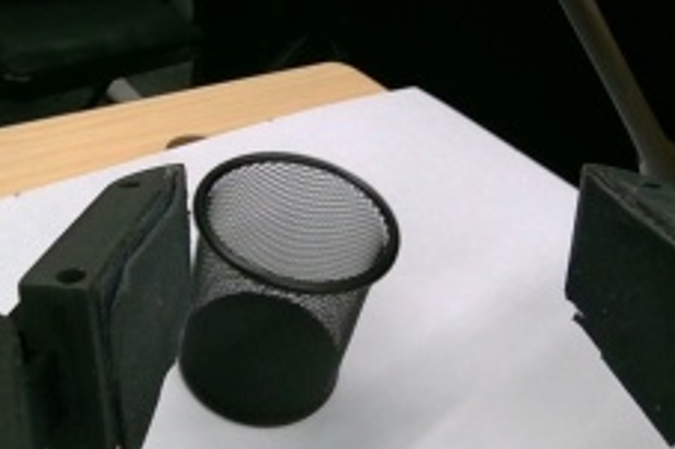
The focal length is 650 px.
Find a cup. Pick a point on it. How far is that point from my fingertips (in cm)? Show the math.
Where the fingertips would meet: at (398, 222), depth ≈ 11.2 cm
Cup: at (295, 251), depth ≈ 32.5 cm
Ahead = object depth - fingertip depth = 32.5 - 11.2 = 21.3 cm
Right of the fingertips ≈ -3.3 cm
Down from the fingertips ≈ 1.8 cm
Straight-line distance = sqrt(ahead^2 + right^2 + down^2) = sqrt(21.3^2 + (-3.3)^2 + 1.8^2) = 21.6 cm
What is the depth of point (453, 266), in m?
0.44
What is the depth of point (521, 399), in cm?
36.0
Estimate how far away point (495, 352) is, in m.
0.38
